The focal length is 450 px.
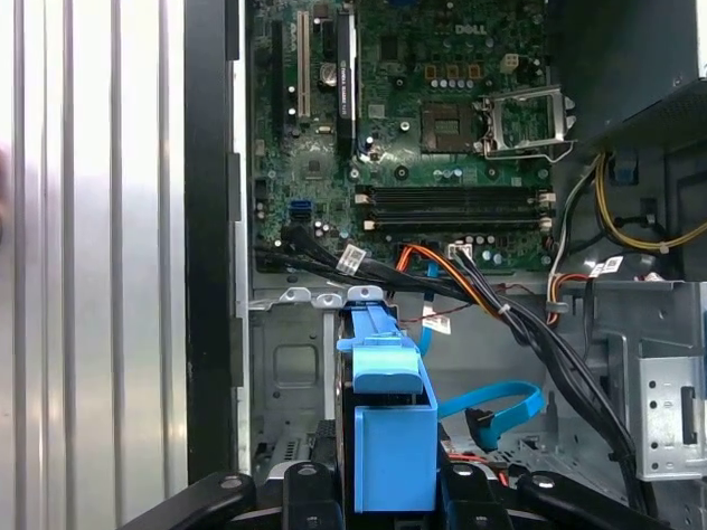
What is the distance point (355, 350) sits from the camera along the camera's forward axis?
11.8 cm

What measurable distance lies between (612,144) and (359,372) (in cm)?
32.5

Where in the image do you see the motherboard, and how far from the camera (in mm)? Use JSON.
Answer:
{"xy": [440, 107], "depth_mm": 365}

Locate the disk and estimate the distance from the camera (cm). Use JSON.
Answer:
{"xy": [386, 433], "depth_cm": 10.9}

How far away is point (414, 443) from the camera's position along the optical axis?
0.359ft

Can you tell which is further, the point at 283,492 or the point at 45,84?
the point at 45,84

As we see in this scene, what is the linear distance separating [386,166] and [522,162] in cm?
11.4

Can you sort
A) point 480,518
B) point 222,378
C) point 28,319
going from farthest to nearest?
1. point 28,319
2. point 222,378
3. point 480,518

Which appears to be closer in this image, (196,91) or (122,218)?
(196,91)

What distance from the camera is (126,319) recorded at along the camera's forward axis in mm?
365

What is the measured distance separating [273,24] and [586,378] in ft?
1.15

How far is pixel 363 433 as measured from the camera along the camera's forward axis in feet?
0.36

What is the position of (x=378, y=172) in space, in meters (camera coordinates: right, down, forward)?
(0.020, -0.075, 0.362)

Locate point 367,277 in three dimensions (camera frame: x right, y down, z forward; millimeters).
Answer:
(9, 9, 295)

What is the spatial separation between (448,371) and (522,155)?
0.19 metres

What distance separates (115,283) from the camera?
1.201ft

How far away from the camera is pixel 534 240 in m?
0.37

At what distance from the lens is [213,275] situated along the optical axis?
0.20 metres

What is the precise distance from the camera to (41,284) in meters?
0.36
